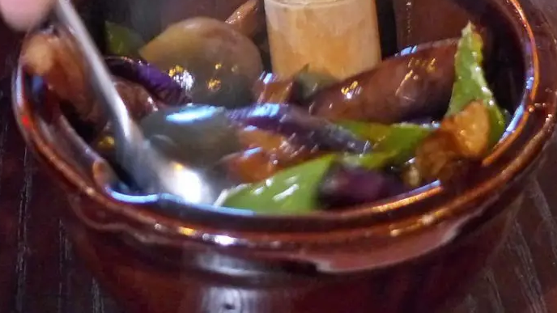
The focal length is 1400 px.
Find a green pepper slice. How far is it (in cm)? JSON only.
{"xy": [474, 82], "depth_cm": 43.9}
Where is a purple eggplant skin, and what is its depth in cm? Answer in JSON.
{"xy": [394, 88], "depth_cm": 45.7}
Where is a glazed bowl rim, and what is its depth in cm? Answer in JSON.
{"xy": [338, 221], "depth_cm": 36.7}
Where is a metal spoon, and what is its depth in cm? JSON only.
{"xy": [116, 110], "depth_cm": 42.9}
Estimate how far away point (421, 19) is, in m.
0.499
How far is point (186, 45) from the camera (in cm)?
46.7
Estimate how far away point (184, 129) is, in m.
0.423
